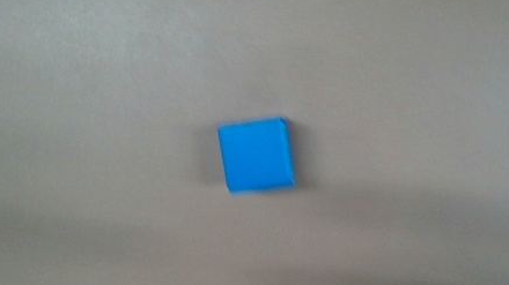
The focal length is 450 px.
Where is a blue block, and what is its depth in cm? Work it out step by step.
Position in the image: (255, 147)
Endpoints: (252, 121), (261, 189)
Apparent span = √((261 - 252)² + (189 - 121)²) = 69 px
Real span ≈ 4.9 cm
Distance from the camera = focal length × real span / apparent span = 450 × 4.9 / 69 = 32.0 cm
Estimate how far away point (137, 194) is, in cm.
38.2
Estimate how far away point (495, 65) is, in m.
0.353
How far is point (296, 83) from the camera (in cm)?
36.1
